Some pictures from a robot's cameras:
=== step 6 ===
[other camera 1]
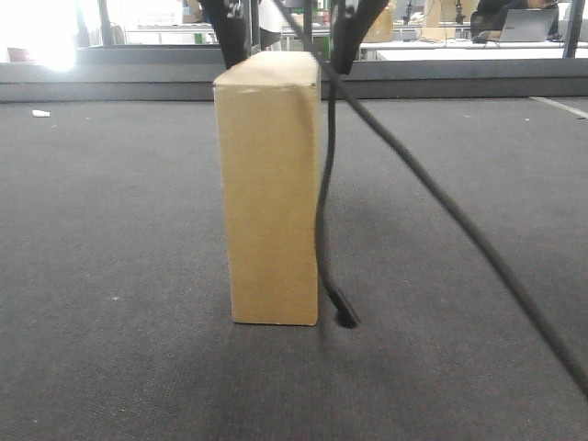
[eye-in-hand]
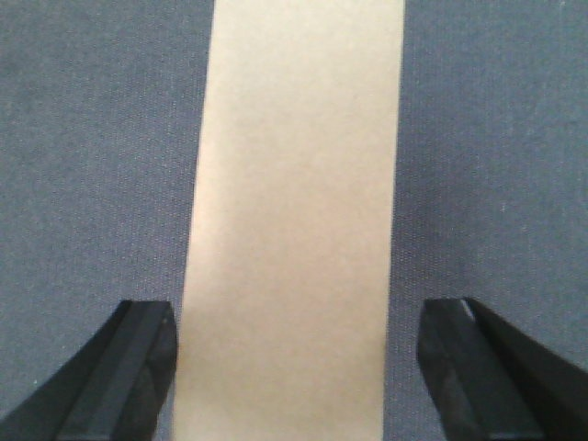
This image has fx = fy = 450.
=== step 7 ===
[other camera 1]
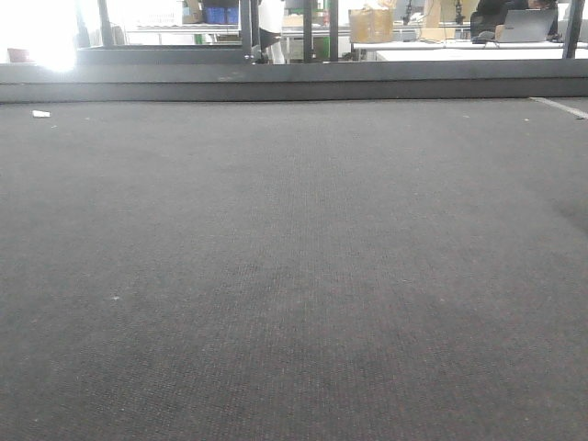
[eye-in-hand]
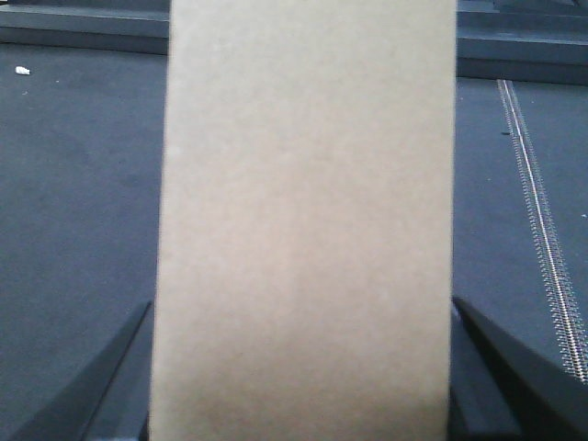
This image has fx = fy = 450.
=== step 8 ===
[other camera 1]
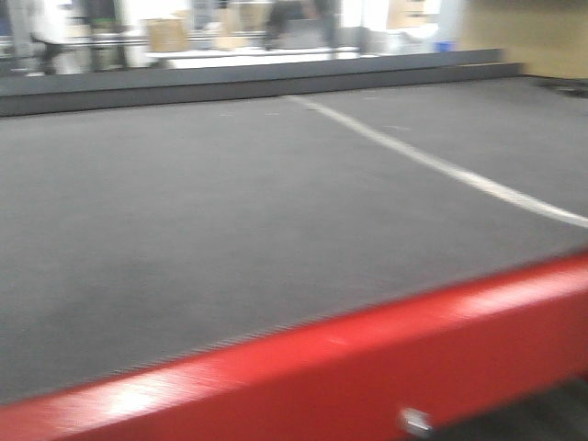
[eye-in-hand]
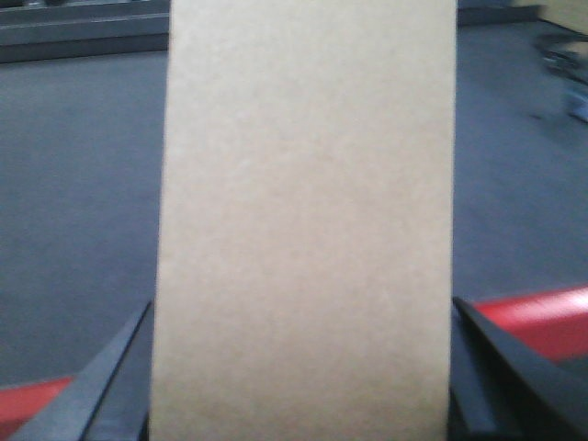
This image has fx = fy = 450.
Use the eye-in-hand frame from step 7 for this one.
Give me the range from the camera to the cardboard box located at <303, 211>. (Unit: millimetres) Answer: approximately 81 mm
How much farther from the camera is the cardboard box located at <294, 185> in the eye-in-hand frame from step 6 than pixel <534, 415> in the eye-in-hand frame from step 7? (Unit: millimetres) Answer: 33 mm
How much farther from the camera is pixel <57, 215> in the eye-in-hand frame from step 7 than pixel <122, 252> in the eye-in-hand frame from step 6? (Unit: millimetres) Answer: 367 mm
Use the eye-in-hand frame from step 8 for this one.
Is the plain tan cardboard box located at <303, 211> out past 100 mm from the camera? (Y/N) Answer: N
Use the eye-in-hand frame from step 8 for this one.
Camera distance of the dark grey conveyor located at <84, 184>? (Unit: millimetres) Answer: approximately 689 mm
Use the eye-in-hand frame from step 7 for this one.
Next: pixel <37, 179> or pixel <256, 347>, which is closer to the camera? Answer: pixel <256, 347>
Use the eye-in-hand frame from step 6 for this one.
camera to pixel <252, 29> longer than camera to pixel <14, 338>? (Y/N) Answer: N
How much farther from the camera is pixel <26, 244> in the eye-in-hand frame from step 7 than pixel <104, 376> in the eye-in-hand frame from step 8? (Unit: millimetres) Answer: 512 mm
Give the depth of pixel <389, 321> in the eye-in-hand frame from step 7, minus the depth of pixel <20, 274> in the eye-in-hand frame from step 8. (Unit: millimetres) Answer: -461 mm
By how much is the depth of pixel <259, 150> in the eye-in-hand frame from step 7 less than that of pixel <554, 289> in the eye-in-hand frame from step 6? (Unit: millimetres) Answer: 178 mm
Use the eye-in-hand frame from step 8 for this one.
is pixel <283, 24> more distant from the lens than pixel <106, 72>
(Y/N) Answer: N
